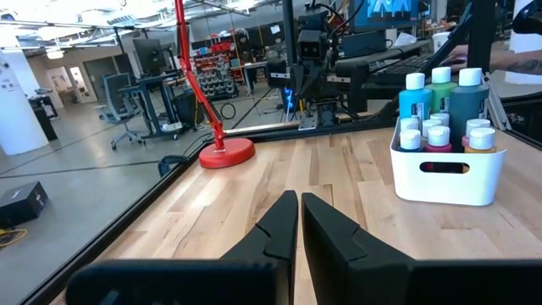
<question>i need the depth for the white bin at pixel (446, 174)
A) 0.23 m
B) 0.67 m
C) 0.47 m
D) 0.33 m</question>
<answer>D</answer>
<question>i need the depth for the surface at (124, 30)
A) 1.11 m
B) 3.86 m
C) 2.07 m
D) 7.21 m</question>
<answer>B</answer>
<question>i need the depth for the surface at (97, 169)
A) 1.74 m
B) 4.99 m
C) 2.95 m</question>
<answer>C</answer>
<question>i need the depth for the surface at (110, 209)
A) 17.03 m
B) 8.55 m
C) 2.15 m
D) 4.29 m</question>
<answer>C</answer>
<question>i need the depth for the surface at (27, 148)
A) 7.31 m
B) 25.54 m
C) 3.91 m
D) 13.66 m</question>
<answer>C</answer>
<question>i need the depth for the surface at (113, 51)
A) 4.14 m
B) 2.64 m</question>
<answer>A</answer>
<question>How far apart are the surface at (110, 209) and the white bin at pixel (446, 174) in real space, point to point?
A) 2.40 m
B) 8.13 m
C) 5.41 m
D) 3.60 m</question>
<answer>A</answer>
